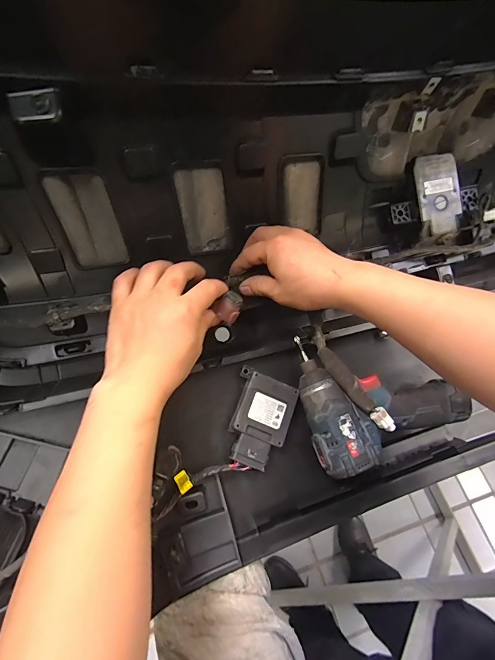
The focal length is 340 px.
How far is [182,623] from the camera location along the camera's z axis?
0.30 meters

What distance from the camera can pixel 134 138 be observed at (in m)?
0.31

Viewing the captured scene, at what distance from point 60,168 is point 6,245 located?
9.3cm

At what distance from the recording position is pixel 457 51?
0.32 meters

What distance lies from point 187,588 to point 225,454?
0.12 m

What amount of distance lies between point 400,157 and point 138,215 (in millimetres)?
333

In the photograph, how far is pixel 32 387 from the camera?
1.162ft

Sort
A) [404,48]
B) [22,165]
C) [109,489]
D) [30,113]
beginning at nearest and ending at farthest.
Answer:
1. [109,489]
2. [30,113]
3. [22,165]
4. [404,48]

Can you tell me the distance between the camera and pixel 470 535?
4.249 ft

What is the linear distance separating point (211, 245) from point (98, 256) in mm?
128

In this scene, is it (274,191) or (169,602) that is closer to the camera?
(169,602)

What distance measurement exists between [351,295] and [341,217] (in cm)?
18.1

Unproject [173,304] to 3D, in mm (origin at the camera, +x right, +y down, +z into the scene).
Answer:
(-65, -22, 294)

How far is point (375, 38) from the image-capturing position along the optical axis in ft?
1.10

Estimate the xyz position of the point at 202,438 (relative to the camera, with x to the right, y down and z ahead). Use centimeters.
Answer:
(-4.8, 11.5, 35.9)

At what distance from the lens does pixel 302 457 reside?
0.36 metres

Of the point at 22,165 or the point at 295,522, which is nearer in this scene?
the point at 22,165

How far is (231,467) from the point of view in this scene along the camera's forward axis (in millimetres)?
341

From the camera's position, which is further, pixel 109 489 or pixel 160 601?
pixel 160 601

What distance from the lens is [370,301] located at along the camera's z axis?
304mm

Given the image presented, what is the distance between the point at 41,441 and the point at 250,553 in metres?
0.23

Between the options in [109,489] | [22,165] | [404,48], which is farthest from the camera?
[404,48]

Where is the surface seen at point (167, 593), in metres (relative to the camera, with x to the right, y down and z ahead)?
(-0.071, 0.234, 0.300)
